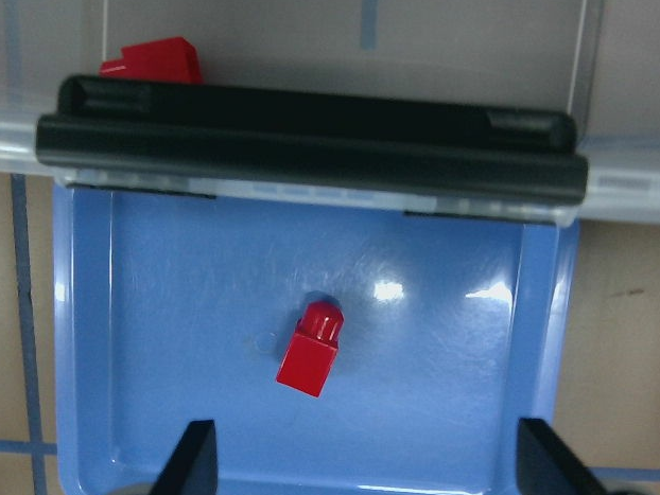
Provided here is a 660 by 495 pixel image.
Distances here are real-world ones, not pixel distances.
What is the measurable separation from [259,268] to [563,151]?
0.227 meters

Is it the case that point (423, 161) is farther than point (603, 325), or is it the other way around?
point (603, 325)

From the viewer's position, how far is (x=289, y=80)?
32.0cm

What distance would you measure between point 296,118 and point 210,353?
0.236 meters

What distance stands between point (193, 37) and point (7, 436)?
0.326 meters

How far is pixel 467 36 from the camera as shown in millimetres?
313

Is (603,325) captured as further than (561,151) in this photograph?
Yes

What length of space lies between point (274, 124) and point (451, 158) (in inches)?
2.34

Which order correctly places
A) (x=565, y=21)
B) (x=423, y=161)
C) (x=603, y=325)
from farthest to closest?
(x=603, y=325) → (x=565, y=21) → (x=423, y=161)

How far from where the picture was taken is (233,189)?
17.2 centimetres

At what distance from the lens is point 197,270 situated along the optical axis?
345 millimetres

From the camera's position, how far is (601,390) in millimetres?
350

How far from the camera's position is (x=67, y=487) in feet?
1.138

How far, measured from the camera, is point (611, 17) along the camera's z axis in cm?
31.0

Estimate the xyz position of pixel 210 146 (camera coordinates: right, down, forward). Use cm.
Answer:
(-3.9, -3.3, 16.2)

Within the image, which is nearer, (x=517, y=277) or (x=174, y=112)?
(x=174, y=112)

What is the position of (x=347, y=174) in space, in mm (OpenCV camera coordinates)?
(6, -24, 162)

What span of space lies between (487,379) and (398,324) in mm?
76

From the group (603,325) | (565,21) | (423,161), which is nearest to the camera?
(423,161)

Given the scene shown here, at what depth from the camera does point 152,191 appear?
0.176m

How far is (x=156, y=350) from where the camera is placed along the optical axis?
35.5cm

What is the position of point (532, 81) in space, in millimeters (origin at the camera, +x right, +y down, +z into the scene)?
(131, -108, 316)

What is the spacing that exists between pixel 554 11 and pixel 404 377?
26.3 centimetres
